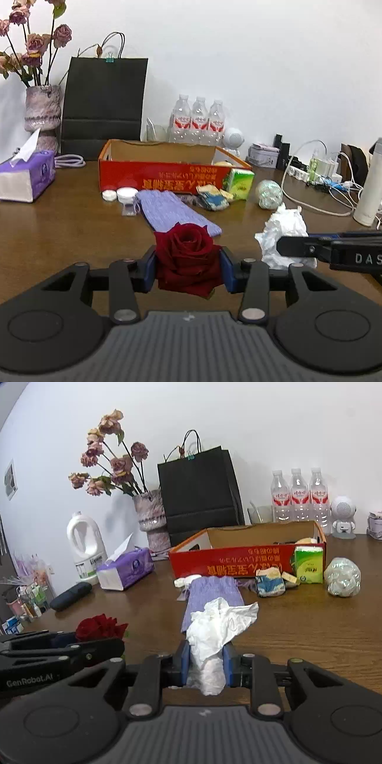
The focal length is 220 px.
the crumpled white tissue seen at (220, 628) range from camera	13.1cm
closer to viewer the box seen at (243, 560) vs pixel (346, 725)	Pixel (346, 725)
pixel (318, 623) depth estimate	24.6cm
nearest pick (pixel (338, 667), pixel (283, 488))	Pixel (338, 667)
